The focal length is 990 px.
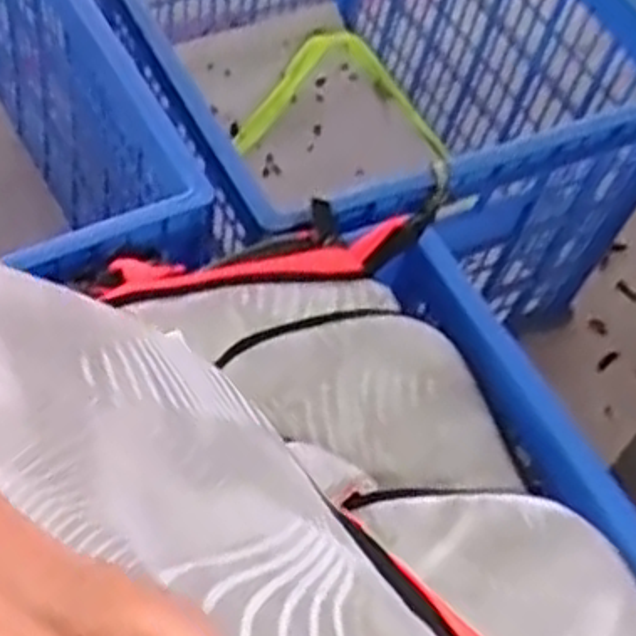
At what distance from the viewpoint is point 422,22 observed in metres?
1.744

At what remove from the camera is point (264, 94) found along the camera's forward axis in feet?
6.038

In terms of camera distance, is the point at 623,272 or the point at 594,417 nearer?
the point at 594,417

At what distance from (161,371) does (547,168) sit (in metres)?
0.854

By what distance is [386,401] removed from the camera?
98.5cm

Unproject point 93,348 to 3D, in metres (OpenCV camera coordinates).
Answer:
(-0.101, 0.013, 0.435)

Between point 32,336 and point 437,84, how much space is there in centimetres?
146.0

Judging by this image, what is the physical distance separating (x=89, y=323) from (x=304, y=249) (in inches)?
21.95

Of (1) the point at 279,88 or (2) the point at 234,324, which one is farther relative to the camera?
(1) the point at 279,88

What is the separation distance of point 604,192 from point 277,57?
0.722 meters

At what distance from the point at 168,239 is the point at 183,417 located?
2.149ft

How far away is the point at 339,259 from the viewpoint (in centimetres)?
101.9

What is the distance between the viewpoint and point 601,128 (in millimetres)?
1229

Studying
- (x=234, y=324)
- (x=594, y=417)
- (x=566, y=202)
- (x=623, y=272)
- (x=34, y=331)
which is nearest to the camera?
(x=34, y=331)

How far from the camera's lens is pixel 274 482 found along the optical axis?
0.481 meters

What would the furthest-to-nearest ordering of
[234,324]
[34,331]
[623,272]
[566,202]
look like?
[623,272]
[566,202]
[234,324]
[34,331]

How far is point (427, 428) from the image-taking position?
98.9cm

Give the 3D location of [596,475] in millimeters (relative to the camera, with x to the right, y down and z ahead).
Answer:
(266, 155, 1004)

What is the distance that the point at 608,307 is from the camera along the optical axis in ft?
5.379

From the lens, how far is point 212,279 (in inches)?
37.66

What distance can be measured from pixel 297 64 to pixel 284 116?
0.119 metres

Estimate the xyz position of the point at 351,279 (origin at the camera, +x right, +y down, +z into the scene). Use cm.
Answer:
(3.2, -3.8, 102.8)

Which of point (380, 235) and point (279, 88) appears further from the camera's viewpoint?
point (279, 88)
